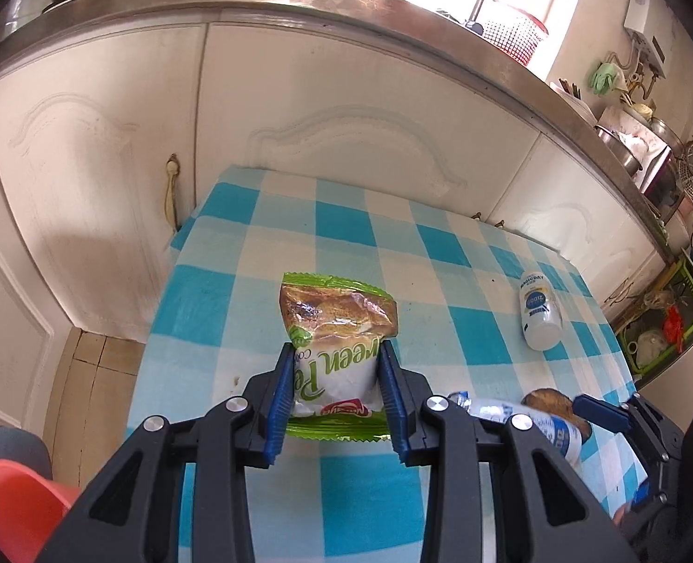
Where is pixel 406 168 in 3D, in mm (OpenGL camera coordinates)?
(72, 134, -313)

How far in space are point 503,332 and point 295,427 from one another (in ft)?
0.681

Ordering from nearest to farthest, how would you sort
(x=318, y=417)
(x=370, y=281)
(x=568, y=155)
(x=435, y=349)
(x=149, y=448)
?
(x=149, y=448)
(x=318, y=417)
(x=435, y=349)
(x=370, y=281)
(x=568, y=155)

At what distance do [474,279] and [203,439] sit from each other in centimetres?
27.3

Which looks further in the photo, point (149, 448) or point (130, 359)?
point (130, 359)

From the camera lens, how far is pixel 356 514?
106 mm

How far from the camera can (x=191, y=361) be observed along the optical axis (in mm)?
135

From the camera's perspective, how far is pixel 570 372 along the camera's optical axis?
22.4cm

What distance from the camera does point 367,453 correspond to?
0.131 meters

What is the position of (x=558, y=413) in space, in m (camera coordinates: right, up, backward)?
(0.163, -0.101, -0.156)

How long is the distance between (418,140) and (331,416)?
0.954ft

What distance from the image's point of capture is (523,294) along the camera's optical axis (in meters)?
0.248

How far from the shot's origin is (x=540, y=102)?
0.222 m

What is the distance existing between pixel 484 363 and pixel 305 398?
15.5cm

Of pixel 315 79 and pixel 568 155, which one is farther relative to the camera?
pixel 568 155

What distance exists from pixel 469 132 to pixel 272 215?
241 millimetres

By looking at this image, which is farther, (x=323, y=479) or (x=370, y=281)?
(x=370, y=281)

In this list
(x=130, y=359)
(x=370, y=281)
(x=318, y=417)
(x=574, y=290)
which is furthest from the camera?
(x=130, y=359)

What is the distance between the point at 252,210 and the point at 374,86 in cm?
17.2

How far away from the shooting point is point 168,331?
14.1 centimetres

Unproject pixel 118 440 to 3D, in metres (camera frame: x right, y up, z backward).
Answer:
(-0.552, -0.393, -0.445)

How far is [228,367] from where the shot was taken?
5.54 inches

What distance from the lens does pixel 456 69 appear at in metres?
0.216
